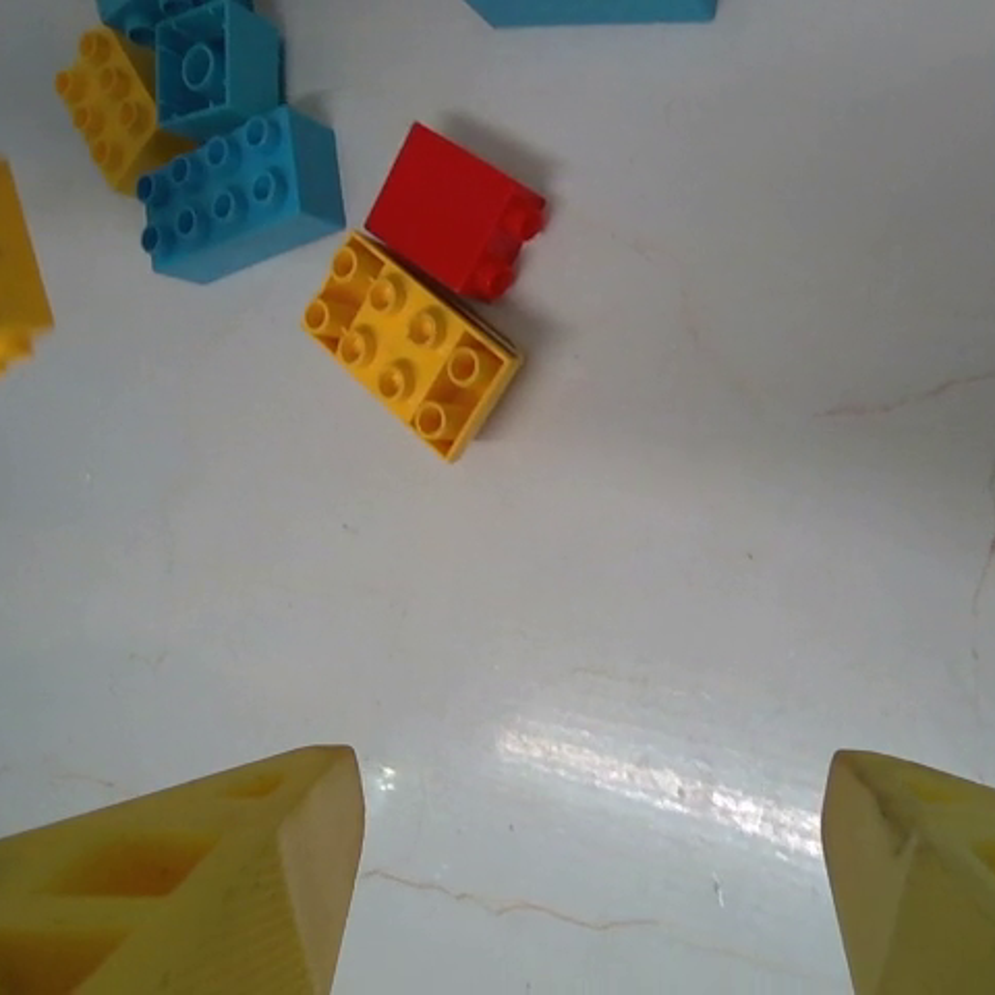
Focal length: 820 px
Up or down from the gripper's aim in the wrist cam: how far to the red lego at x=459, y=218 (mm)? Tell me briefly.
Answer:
A correction of 43mm up.
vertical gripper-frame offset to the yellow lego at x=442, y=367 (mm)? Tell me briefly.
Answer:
Roughly 9mm up.
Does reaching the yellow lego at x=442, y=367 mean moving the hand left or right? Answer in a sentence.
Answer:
That's left.
